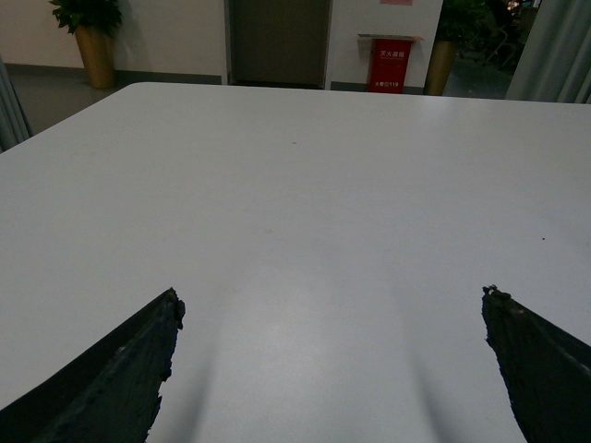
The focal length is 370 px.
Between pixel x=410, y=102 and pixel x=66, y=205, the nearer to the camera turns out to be pixel x=66, y=205.
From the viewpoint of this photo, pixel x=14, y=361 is 17 cm away.
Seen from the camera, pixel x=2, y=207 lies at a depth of 28 cm.
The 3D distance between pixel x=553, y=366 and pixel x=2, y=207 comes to 35 cm.
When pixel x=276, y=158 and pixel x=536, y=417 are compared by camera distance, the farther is pixel x=276, y=158.
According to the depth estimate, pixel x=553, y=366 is 8 cm from the camera.
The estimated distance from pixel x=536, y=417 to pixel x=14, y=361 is 20 cm.
